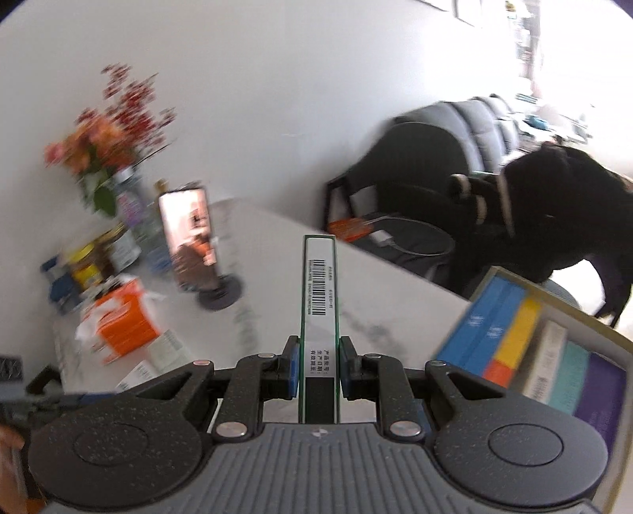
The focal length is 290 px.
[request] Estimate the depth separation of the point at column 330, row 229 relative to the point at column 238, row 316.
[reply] 26.9 inches
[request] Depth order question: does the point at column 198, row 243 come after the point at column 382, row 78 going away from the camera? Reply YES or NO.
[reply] NO
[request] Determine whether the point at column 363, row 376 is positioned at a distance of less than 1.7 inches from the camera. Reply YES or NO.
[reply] NO
